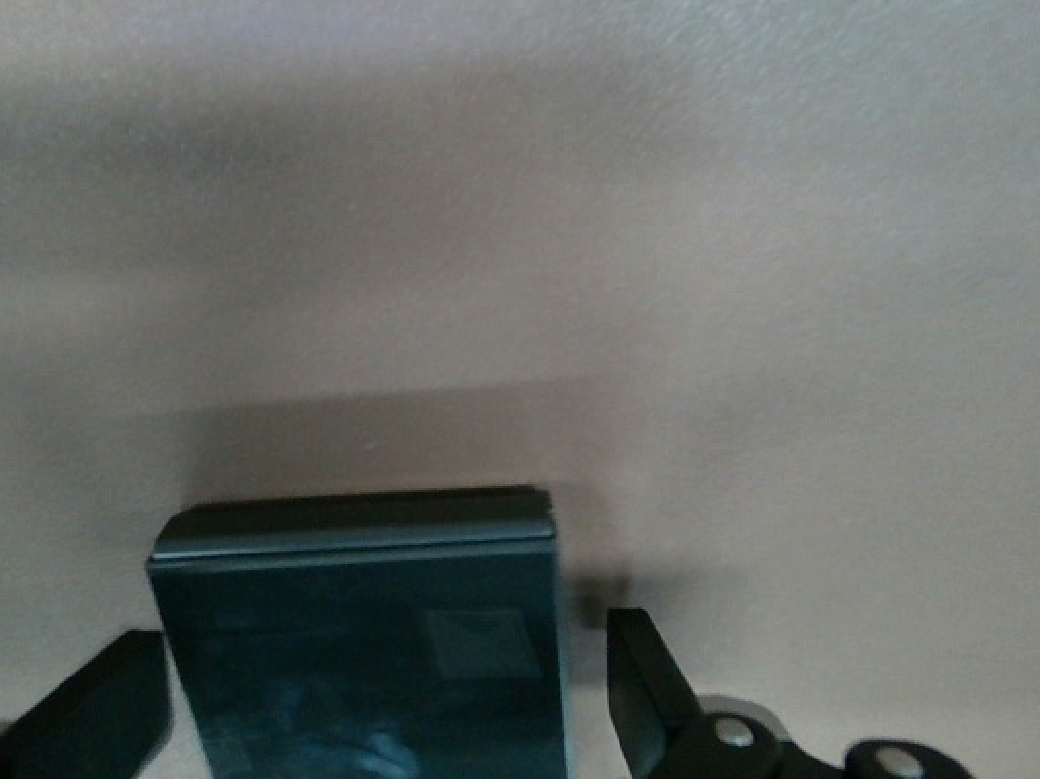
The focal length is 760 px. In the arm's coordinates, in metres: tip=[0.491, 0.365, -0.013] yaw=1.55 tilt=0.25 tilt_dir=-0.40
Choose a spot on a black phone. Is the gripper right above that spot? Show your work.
Black phone: at (363, 662)
Going straight down, the gripper lands at: (386, 625)
Gap right in the image ≈ 0.000 m
Gap up in the image ≈ 0.015 m (measured in the arm's xy plane; from this camera angle, the point appears below the landing spot)
Image right, in the arm's axes = (cos(yaw), sin(yaw)) = (cos(1.55), sin(1.55)) = (0.021, 1.000)
Image up, in the arm's axes = (-sin(yaw), cos(yaw)) = (-1.000, 0.021)
Move = gap right × image right + gap up × image up = 0.000 × (0.021, 1.000) + 0.015 × (-1.000, 0.021) = (-0.015, 0.000) m
Goal = tip + move = (0.491, 0.365) + (-0.015, 0.000) = (0.476, 0.365) m
Distance to move = √((-0.015)² + 0.000²) = 0.015 m
Lined up (within 0.02 m)? 0.015 < 0.02, so yes
